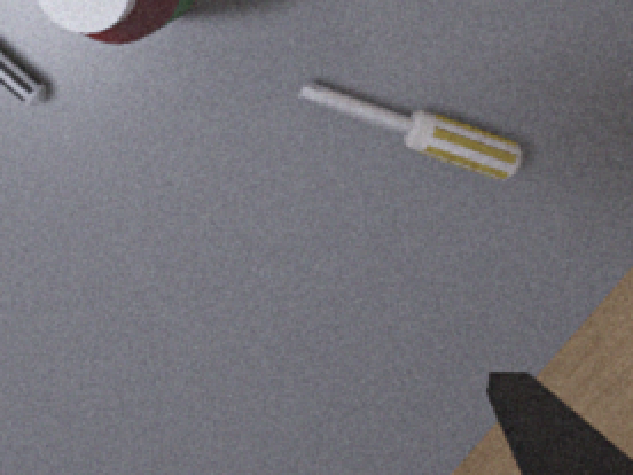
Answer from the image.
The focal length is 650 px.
(1) I want to know how far the screwdriver at (430, 134) is from the camera.
a) 21.6 cm
b) 14.3 cm
c) 32.8 cm
Solution: c)
(2) The point at (388, 460): how much farther than the point at (407, 24)?
a) 11.4 cm
b) 23.1 cm
Solution: a)
(3) Please estimate how far the point at (407, 24) lies from the screwdriver at (430, 134).
a) 5.7 cm
b) 1.4 cm
c) 2.8 cm
Solution: a)
(4) how far is it the point at (161, 51) to the point at (235, 324)
a) 16.5 cm
b) 30.7 cm
c) 8.8 cm
Solution: a)
